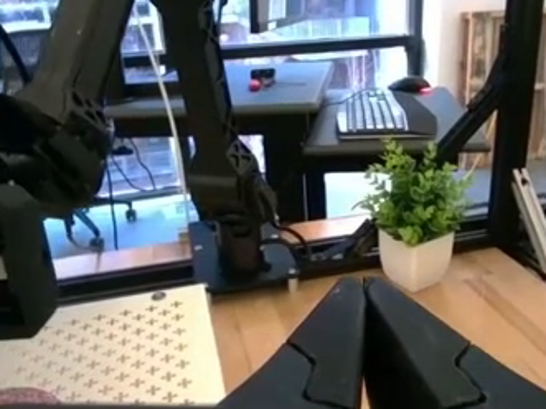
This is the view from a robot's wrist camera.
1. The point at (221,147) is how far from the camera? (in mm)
approx. 592 mm
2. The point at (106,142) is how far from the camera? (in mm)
approx. 366 mm
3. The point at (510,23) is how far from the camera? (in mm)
approx. 636 mm
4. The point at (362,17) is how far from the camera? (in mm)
approx. 3455 mm
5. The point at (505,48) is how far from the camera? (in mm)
approx. 646 mm
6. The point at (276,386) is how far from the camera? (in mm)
approx. 62 mm
